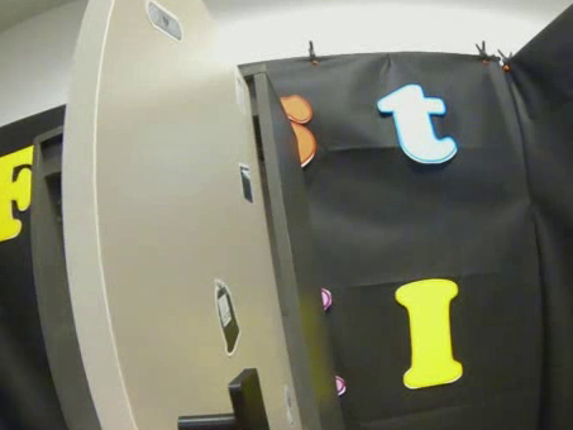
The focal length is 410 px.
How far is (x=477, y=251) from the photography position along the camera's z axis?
962mm

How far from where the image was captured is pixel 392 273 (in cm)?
95.6

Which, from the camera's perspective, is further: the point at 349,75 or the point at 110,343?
the point at 349,75

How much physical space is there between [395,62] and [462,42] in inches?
10.73

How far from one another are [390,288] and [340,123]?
49.0cm

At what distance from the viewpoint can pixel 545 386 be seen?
86.8 centimetres

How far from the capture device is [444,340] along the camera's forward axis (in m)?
0.920

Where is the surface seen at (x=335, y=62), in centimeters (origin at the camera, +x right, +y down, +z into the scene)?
(12.2, -49.0, 107.4)

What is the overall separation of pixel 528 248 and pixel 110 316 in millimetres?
1080

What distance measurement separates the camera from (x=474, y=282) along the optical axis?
0.947 m

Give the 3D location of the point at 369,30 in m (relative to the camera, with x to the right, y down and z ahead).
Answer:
(0.228, -0.654, 1.130)

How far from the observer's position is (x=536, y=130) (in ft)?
3.092

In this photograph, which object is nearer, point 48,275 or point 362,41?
point 48,275

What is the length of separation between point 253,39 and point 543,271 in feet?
3.587

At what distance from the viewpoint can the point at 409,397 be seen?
35.18 inches

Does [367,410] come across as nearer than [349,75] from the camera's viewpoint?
Yes

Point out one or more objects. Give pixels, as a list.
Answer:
- shoe cabinet door (168, 251)

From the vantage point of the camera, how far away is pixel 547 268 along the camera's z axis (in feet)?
3.013
